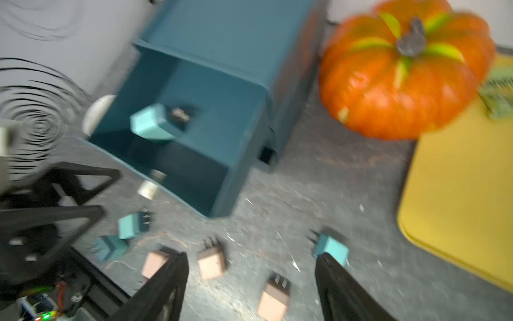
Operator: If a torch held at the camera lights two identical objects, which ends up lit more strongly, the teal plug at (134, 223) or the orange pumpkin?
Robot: The orange pumpkin
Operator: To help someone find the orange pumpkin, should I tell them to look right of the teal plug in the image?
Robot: Yes
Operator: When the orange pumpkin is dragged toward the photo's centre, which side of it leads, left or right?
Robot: Left
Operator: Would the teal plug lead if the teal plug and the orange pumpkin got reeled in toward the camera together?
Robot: No
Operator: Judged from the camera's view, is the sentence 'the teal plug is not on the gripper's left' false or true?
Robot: False
